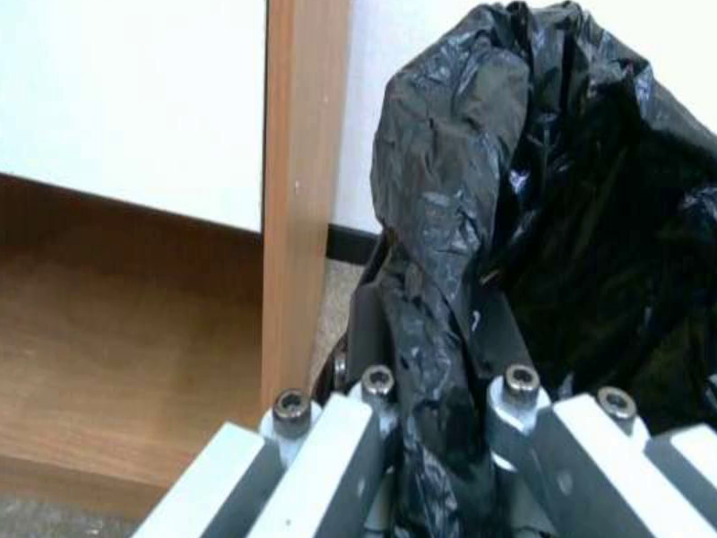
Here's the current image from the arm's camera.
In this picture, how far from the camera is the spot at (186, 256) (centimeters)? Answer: Around 56.4 centimeters.
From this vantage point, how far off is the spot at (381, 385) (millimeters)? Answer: 101 millimeters from the camera.
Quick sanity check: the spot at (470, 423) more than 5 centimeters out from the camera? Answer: yes
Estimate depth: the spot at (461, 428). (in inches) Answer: 3.7 inches from the camera.
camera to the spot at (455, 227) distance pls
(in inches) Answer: Somewhere near 4.5 inches.
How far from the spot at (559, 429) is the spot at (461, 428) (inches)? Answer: About 0.8 inches apart.
